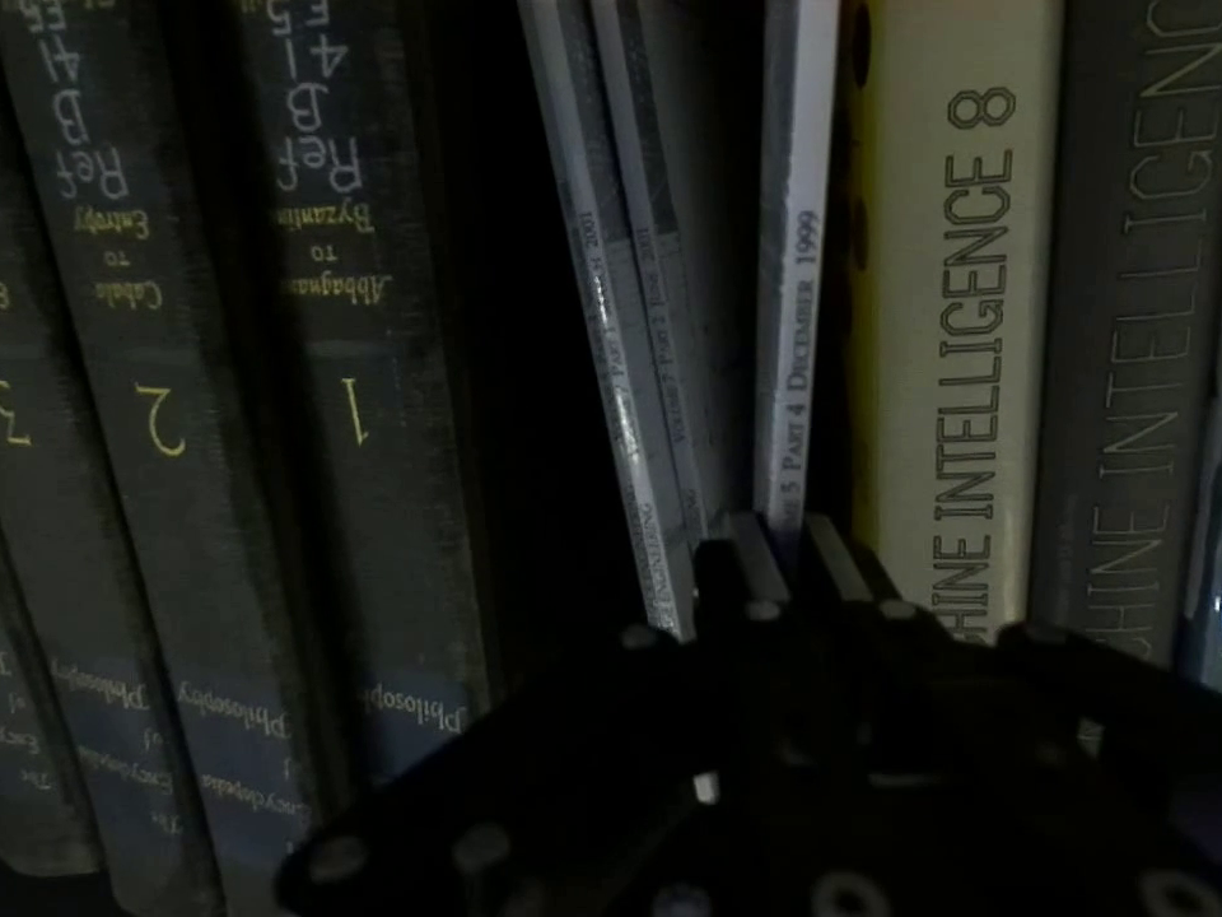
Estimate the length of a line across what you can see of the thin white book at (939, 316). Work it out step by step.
Actual size ≈ 4.4 cm
Opposite edges: (855, 312), (1043, 322)
Size in pixels = √((1043 - 855)² + (322 - 312)²) = 188 px
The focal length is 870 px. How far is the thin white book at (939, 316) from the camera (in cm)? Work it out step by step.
Distance from the camera = focal length × actual size / size in pixels = 870 × 4.4 / 188 = 20.4 cm
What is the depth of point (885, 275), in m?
0.216
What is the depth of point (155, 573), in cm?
21.9
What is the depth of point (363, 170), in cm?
17.4
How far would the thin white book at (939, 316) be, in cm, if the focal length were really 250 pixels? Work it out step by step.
Distance from the camera = focal length × actual size / size in pixels = 250 × 4.4 / 188 = 5.9 cm
